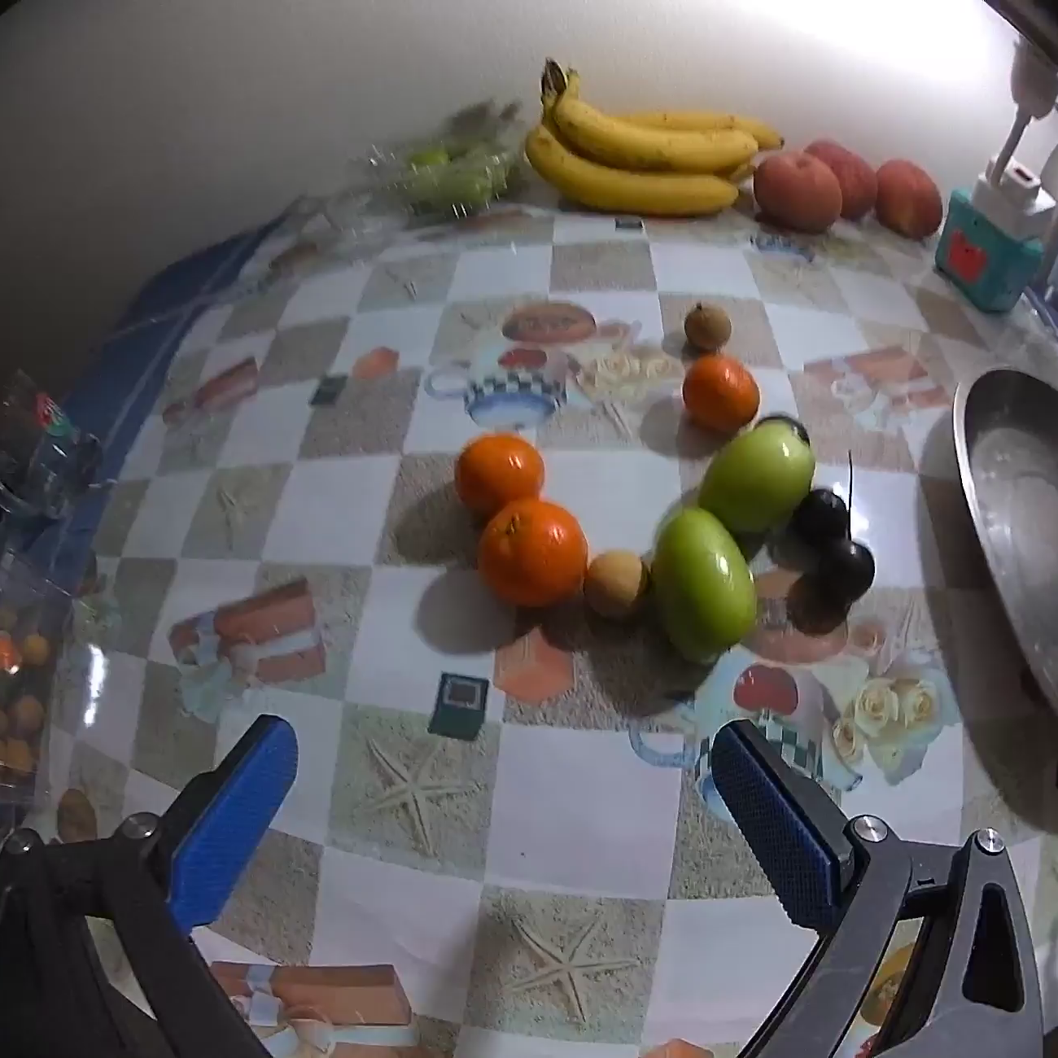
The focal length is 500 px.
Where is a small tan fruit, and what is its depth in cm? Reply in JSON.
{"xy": [615, 582], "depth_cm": 17.3}
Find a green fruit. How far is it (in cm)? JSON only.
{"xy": [701, 574], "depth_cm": 15.6}
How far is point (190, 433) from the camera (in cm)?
29.2
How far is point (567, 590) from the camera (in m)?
0.18
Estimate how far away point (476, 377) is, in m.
0.25
